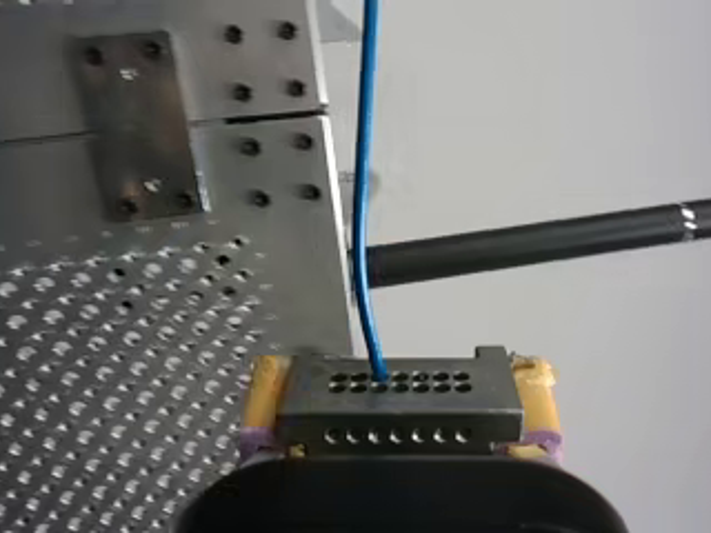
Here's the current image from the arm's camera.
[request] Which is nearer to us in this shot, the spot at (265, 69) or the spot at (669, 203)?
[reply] The spot at (265, 69)
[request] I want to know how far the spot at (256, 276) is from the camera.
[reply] Roughly 0.405m
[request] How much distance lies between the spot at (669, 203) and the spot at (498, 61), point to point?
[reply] Roughly 0.165m
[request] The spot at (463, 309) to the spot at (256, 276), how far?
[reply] Roughly 0.148m
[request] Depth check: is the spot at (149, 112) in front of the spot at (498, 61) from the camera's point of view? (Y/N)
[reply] Y
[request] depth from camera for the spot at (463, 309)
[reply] Roughly 0.463m
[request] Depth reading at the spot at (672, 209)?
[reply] Roughly 0.470m
